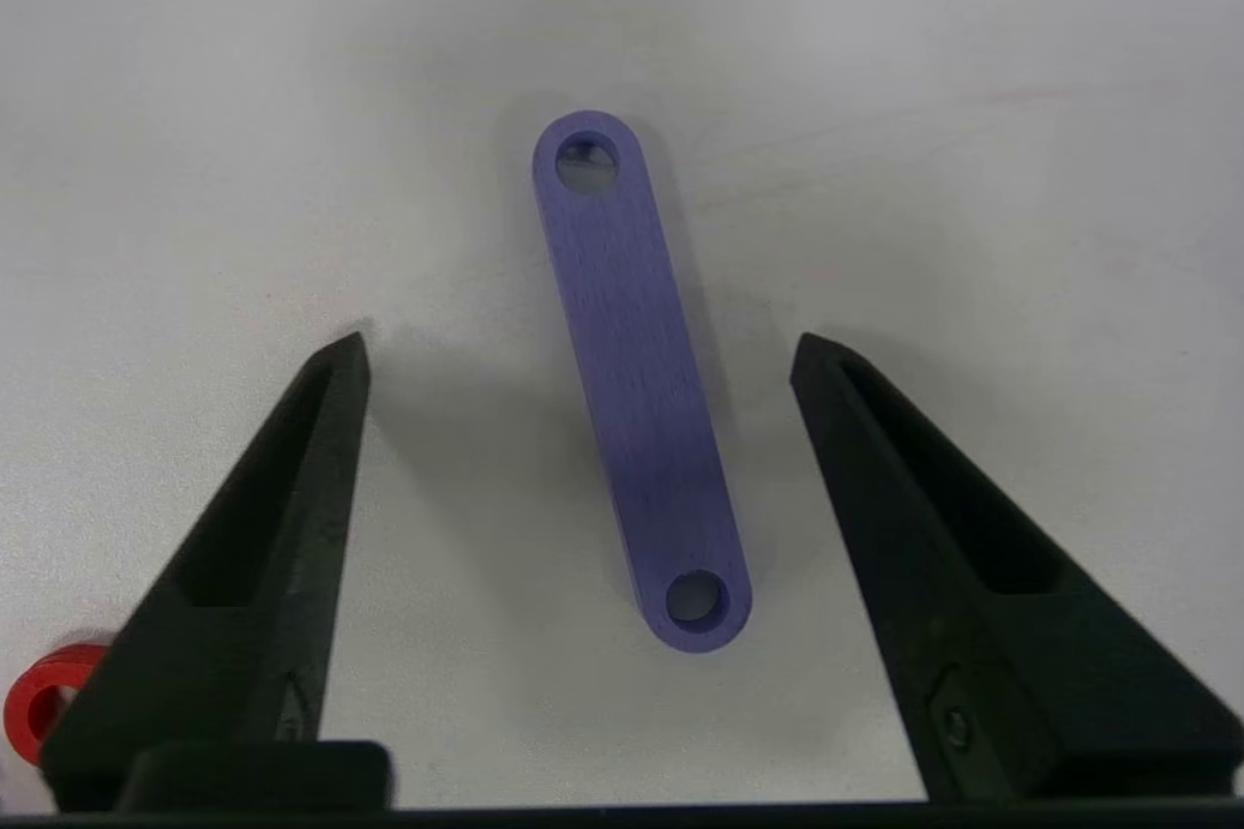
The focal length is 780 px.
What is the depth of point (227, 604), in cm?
7.8
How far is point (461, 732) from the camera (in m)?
0.129
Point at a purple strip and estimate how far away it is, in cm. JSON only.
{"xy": [642, 378], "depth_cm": 12.4}
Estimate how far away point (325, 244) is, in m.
0.130
